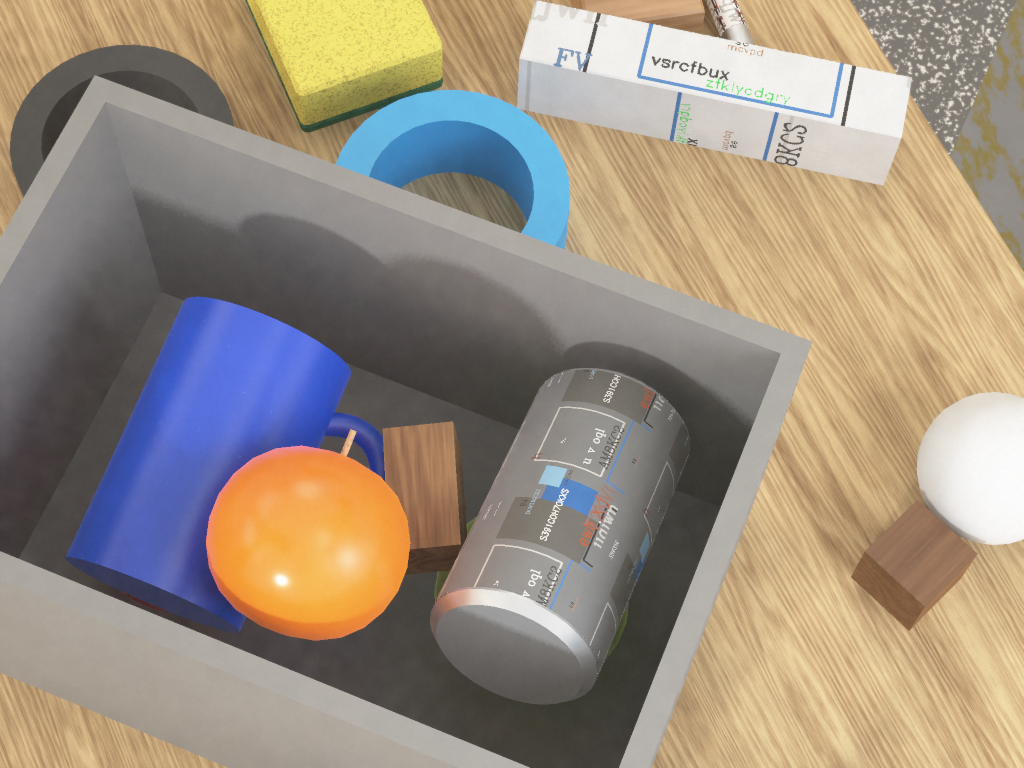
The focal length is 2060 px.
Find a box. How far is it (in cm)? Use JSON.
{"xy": [712, 92], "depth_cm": 96.2}
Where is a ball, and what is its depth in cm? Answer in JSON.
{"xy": [976, 468], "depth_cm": 87.2}
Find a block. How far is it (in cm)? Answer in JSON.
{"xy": [428, 491], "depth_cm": 79.1}
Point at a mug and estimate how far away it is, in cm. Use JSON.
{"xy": [197, 442], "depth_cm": 78.0}
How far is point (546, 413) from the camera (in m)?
0.80
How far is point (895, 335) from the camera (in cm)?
96.4
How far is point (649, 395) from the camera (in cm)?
80.3
